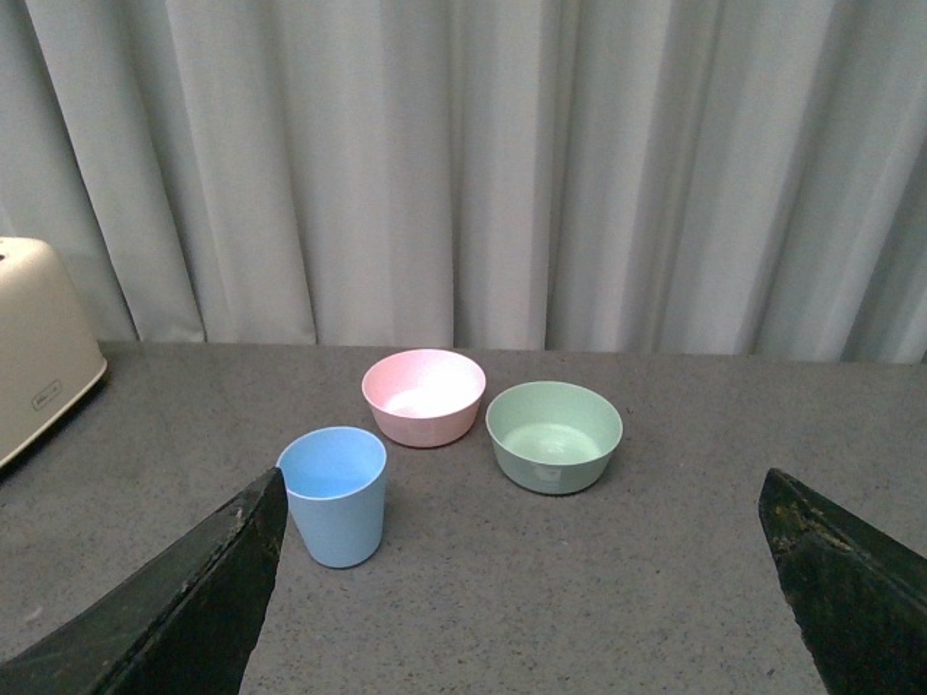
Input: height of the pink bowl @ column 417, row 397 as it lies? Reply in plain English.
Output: I'd say 0.045 m.
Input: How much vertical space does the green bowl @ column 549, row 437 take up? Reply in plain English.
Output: Its top is 0.043 m up.
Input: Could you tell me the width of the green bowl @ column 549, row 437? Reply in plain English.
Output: Around 0.118 m, I'd say.
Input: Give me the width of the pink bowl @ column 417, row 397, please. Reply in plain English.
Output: About 0.112 m across.
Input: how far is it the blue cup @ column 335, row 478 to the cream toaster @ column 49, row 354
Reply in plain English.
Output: ~0.334 m
